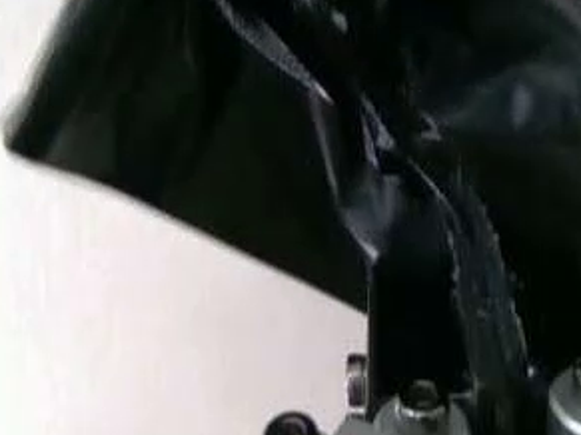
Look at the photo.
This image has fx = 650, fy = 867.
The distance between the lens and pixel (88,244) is forty-two centimetres.
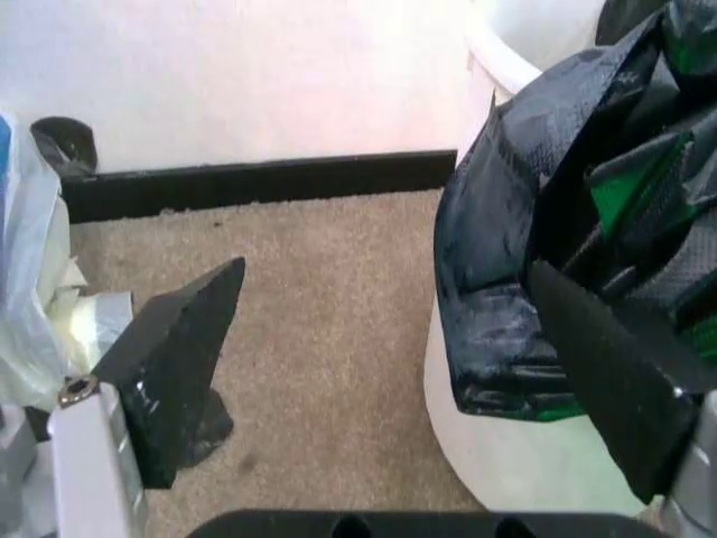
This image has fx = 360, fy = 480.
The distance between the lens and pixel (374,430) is thirty-seven centimetres.
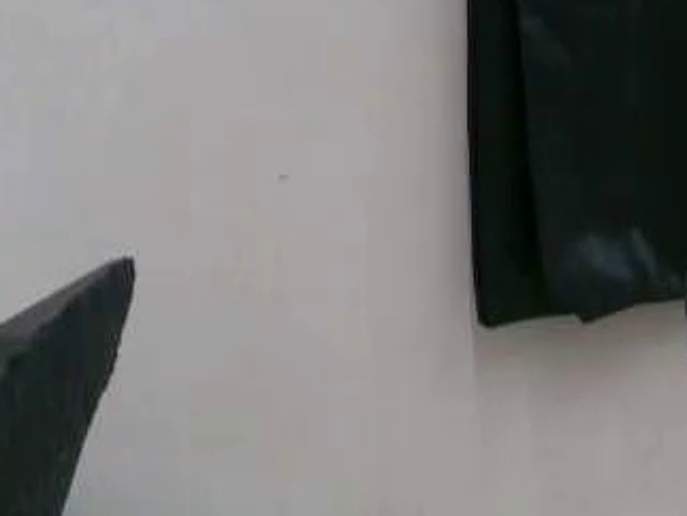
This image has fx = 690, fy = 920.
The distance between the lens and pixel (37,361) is ten centimetres.
